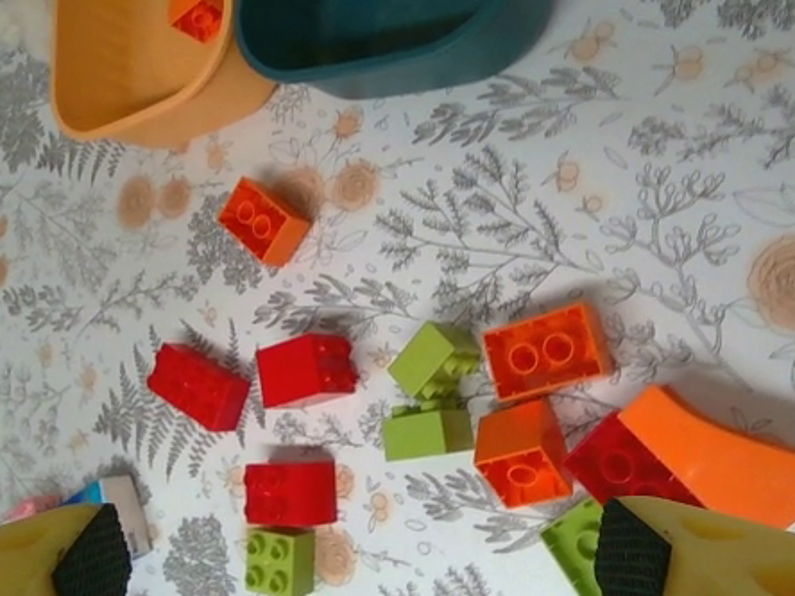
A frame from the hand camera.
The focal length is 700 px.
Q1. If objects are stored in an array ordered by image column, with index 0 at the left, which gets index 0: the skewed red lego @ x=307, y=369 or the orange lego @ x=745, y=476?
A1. the skewed red lego

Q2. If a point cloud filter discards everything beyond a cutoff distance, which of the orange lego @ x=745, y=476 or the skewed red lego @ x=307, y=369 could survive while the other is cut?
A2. the orange lego

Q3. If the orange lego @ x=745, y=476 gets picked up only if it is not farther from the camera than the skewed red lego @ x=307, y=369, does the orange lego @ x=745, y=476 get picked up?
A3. yes

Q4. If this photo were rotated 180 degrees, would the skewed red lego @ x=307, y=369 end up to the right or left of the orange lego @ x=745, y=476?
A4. right

